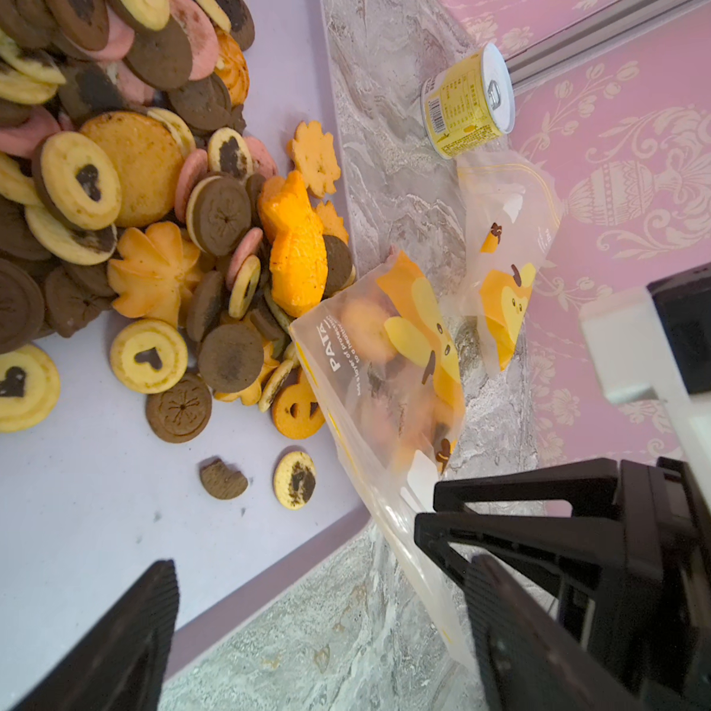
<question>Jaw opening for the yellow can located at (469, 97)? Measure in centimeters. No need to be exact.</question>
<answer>around 9 centimeters</answer>
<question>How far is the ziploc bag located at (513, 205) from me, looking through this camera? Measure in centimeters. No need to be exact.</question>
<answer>around 39 centimeters</answer>
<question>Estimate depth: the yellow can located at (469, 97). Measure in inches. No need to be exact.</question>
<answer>around 14 inches</answer>
